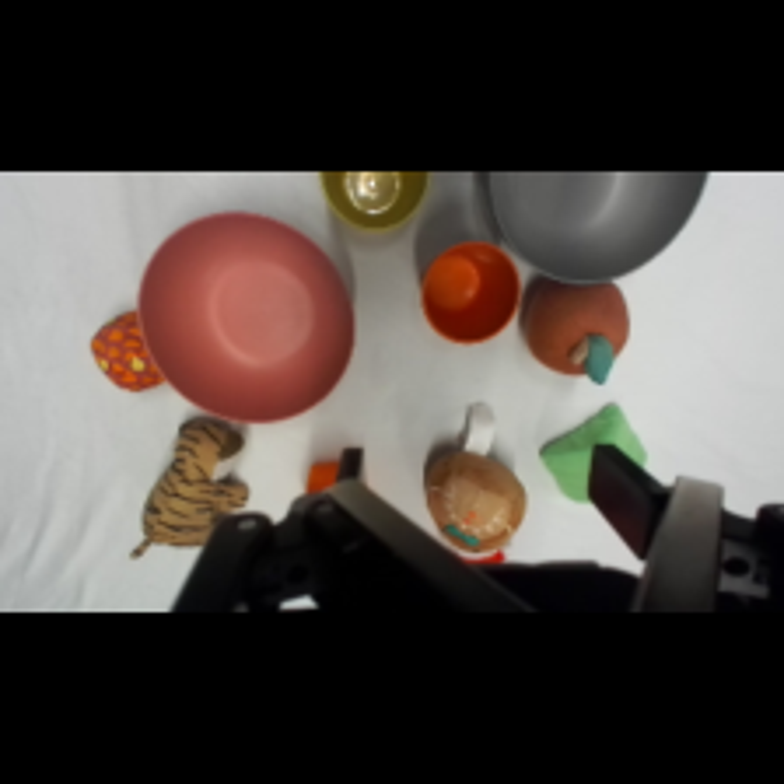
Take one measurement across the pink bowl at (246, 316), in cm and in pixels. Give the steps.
True size ≈ 17.4 cm
Edge pixels: (245, 215), (245, 421)
Size in the image = 421 − 215 = 206 px
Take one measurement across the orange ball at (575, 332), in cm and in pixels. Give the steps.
True size ≈ 7.6 cm
Edge pixels: (575, 285), (575, 372)
Size in the image = 372 − 285 = 87 px
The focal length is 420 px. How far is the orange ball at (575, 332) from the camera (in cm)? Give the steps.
Depth = focal length × true size / size in the image = 420 × 7.6 / 87 = 36.7 cm
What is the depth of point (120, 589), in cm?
50.4
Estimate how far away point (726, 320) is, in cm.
44.2
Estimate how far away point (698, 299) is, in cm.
43.2
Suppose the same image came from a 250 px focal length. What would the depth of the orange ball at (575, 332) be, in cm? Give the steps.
Depth = focal length × true size / size in the image = 250 × 7.6 / 87 = 21.8 cm
